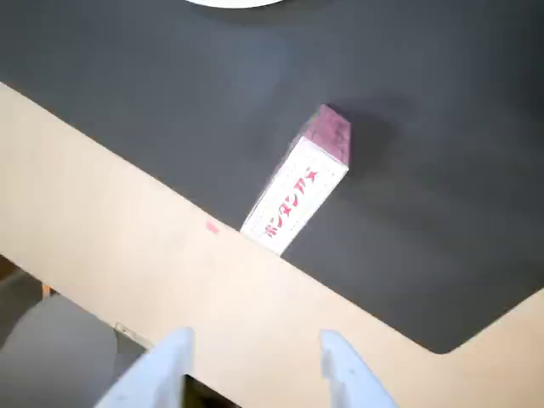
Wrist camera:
**Question:** Compute the depth of pixel (x=329, y=56) in camera coordinates. Measure in inches. Answer in JSON.
**Answer:** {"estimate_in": 8.6}

**Question:** Tell me the distance between pixel (x=176, y=34) and pixel (x=320, y=72). Measure in inches. Answer in JSON.
**Answer:** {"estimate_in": 3.3}

**Question:** Distance of pixel (x=176, y=34) from the lens? Measure in inches. Answer in JSON.
**Answer:** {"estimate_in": 9.1}

**Question:** Is it more than 4.1 inches from the camera to pixel (x=320, y=72)? Answer in JSON.
**Answer:** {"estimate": true}

**Question:** Estimate how far from the lens pixel (x=171, y=56) is. Measure in inches. Answer in JSON.
**Answer:** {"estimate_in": 9.4}

**Question:** What's the distance to pixel (x=168, y=22) from the camera position? Measure in inches. Answer in JSON.
**Answer:** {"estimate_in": 9.0}

**Question:** Check whether the distance from the camera to pixel (x=325, y=21) exceeds 10 inches. Answer in JSON.
**Answer:** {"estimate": false}

